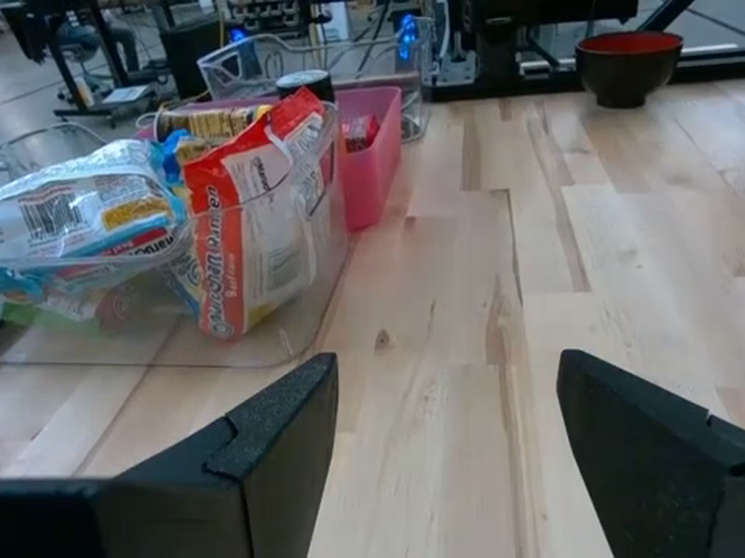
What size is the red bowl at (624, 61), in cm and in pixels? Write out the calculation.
Real size ~ 10.3 cm
Edges: (578, 69), (674, 69)
Apparent size = 674 - 578 = 96 px
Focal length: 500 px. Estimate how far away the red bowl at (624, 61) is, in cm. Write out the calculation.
Depth = focal length * real size / apparent size = 500 * 10.3 / 96 = 53.6 cm
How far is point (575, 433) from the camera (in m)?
0.097
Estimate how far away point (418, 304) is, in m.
0.325
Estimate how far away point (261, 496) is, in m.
0.065
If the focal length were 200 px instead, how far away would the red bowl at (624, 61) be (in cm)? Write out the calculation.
Depth = focal length * real size / apparent size = 200 * 10.3 / 96 = 21.5 cm
